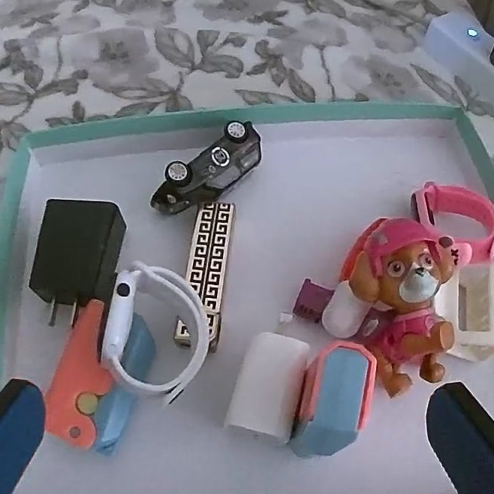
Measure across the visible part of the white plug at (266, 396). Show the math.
Actual size ≈ 4.2 cm
Endpoints: (255, 433), (285, 335)
Size in the image = √((285 − 255)² + (433 − 335)²) = 102 px
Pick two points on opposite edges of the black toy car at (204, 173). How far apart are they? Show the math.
Actual size ≈ 7.3 cm
Endpoints: (154, 208), (260, 136)
Size in the image = √((260 − 154)² + (208 − 136)²) = 128 px
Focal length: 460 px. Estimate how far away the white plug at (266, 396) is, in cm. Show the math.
Depth = focal length × actual size / size in the image = 460 × 4.2 / 102 = 18.9 cm
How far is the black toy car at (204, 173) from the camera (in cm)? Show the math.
Depth = focal length × actual size / size in the image = 460 × 7.3 / 128 = 26.2 cm
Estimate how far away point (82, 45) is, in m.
0.338
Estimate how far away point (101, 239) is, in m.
0.228
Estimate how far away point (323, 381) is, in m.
0.154
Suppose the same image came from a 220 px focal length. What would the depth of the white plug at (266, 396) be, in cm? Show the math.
Depth = focal length × actual size / size in the image = 220 × 4.2 / 102 = 9.1 cm
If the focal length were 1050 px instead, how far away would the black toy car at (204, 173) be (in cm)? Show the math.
Depth = focal length × actual size / size in the image = 1050 × 7.3 / 128 = 59.9 cm
